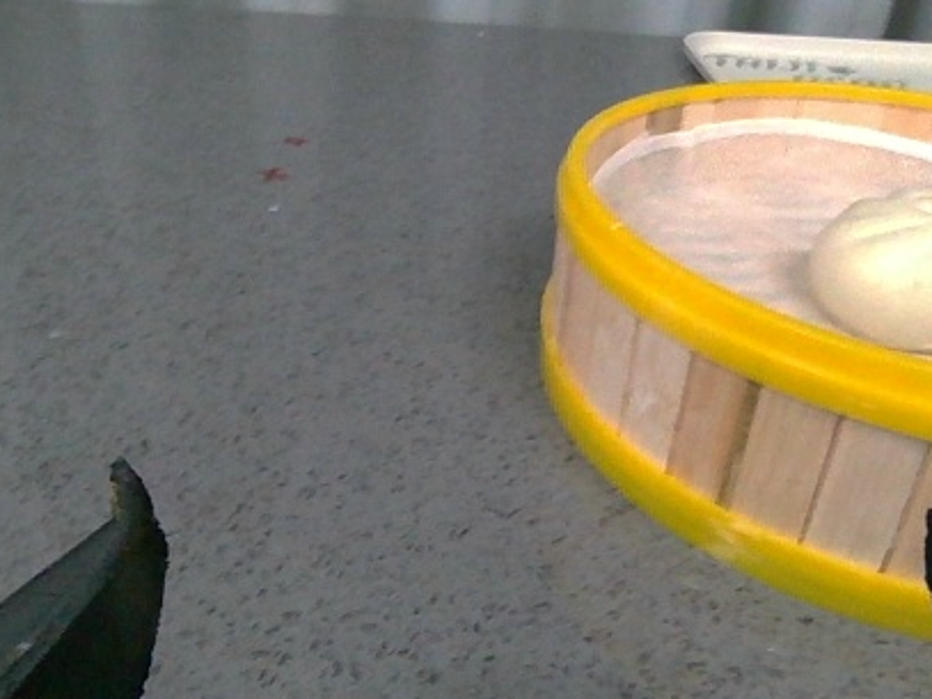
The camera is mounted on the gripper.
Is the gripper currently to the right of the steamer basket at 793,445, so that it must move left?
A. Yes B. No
B. No
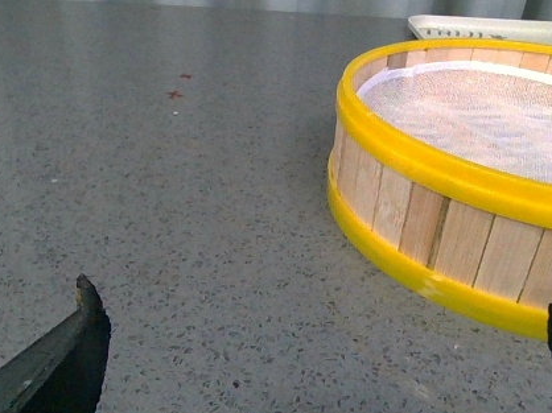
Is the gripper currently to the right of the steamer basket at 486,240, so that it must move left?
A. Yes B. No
B. No
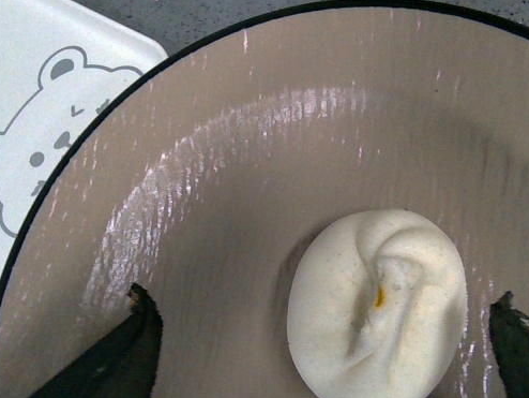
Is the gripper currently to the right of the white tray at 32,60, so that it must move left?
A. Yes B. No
A. Yes
